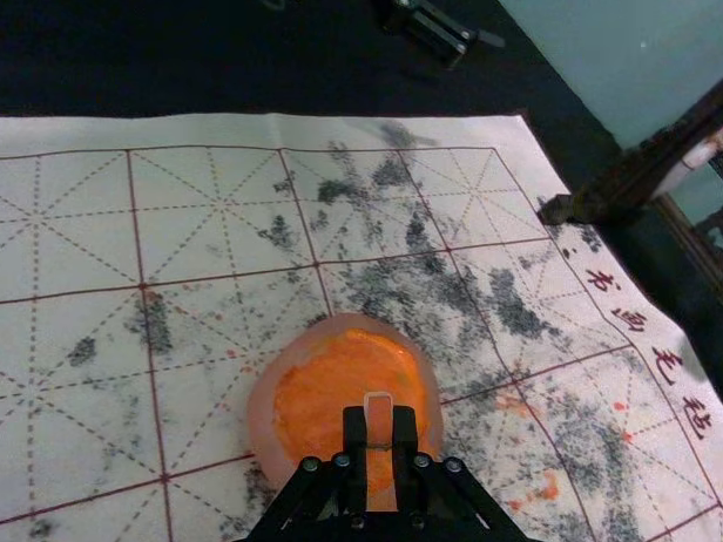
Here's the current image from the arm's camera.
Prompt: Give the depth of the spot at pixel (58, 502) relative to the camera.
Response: 19 cm

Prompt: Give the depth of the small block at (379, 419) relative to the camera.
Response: 15 cm

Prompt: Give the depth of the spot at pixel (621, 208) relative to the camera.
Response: 37 cm

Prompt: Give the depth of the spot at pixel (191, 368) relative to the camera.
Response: 23 cm

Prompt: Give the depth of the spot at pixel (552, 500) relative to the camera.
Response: 24 cm

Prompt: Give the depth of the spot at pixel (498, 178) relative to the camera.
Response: 39 cm

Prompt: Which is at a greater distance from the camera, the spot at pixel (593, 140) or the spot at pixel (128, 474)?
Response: the spot at pixel (593, 140)

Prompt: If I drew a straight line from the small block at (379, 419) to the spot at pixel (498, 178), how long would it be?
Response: 29 cm

